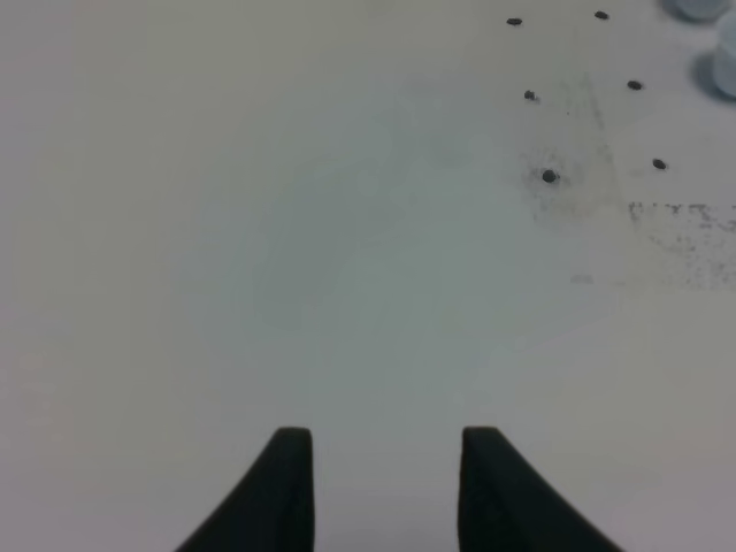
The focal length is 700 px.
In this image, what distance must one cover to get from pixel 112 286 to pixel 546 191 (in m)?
0.261

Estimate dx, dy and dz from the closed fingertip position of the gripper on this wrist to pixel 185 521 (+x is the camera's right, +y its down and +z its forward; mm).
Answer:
(-87, 77, 188)

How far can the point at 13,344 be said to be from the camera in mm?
360

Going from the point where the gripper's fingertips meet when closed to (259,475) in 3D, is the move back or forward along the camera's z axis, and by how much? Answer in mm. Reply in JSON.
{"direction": "back", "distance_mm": 24}

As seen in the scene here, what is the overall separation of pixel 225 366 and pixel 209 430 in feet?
0.115

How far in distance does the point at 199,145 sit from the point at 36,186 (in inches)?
3.88

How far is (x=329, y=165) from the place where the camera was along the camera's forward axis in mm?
438

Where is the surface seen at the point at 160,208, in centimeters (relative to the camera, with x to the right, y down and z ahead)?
(-12.6, -4.2, 41.3)

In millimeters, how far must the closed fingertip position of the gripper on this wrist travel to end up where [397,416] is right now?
223

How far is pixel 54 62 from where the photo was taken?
1.590ft

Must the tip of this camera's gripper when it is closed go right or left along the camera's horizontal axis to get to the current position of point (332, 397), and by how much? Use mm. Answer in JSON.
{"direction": "left", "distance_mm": 24}

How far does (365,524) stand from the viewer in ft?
1.025

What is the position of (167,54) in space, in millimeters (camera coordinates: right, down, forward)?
(-145, -158, 493)

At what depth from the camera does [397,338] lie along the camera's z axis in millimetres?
368

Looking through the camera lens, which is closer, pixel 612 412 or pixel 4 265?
pixel 612 412

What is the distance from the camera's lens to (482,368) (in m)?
0.360

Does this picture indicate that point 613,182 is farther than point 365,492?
Yes

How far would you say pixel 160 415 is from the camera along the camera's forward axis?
340mm

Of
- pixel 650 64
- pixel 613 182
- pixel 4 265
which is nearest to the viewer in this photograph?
pixel 4 265

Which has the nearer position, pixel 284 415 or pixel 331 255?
pixel 284 415

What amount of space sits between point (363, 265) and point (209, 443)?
128mm

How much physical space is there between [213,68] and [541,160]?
0.232 meters

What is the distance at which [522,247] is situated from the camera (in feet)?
1.332

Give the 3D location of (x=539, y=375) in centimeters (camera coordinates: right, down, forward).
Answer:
(8.5, 4.9, 35.9)

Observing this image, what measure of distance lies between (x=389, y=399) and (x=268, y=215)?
13.7cm

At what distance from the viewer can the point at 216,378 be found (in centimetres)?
35.2

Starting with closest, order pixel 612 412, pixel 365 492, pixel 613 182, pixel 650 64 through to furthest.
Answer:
pixel 365 492 < pixel 612 412 < pixel 613 182 < pixel 650 64
